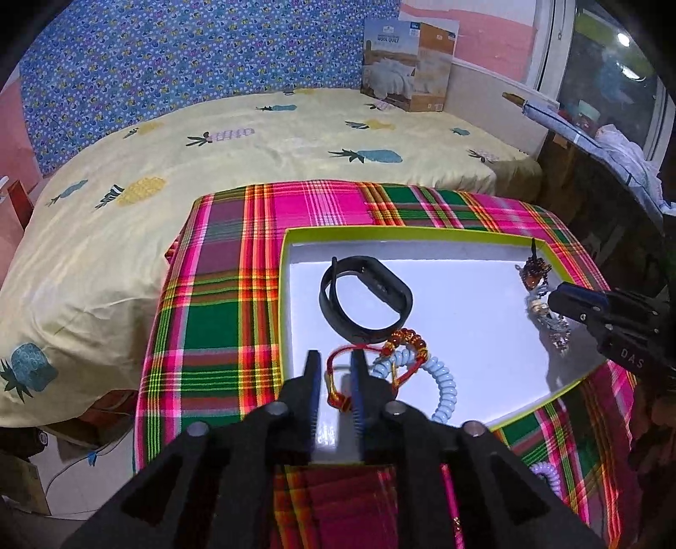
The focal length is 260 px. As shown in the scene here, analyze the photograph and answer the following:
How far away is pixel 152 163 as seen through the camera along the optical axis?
468mm

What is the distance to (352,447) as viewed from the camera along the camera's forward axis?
0.391 feet

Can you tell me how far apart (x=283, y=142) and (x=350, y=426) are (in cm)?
63.0

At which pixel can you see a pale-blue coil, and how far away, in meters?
(444,389), 0.140 meters

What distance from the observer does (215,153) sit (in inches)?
19.72

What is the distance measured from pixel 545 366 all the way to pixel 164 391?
28.0cm

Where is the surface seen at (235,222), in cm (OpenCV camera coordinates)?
(-9.1, -6.3, 22.3)

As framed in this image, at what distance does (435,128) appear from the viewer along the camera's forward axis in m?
0.865

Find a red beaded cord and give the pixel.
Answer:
[382,353]

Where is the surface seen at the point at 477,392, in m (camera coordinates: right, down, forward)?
(0.094, 0.067, 0.143)

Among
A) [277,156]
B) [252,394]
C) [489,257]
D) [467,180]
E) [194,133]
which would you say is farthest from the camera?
[194,133]

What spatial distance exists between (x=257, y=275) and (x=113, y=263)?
10.51 inches

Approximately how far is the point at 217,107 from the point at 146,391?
3.565 feet

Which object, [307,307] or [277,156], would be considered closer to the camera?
[307,307]

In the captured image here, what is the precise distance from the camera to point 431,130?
816 millimetres

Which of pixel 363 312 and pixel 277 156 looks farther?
pixel 277 156

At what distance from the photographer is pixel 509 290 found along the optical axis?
0.205 meters

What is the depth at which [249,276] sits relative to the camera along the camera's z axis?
18.5 cm

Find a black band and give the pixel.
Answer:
(366,298)

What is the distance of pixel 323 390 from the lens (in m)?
0.141
